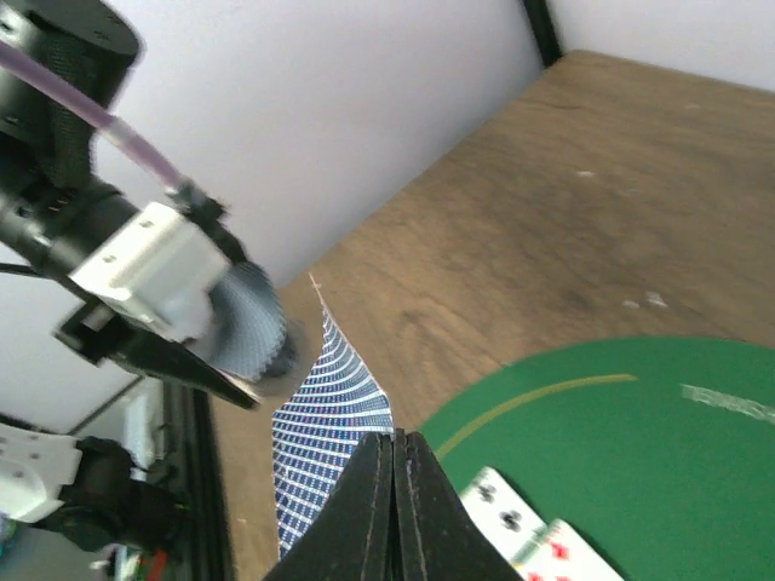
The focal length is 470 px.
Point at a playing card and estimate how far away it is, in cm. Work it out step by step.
Location: (506, 521)
Edge pixels: (470, 484), (529, 543)
Size in pixels = √((529 - 470)² + (543 - 484)²) = 83 px
Real size ≈ 6.0 cm
Depth = focal length × real size / size in pixels = 470 × 6.0 / 83 = 34.0 cm
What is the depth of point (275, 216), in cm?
72.1
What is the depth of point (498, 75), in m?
0.726
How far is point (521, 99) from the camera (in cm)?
66.7
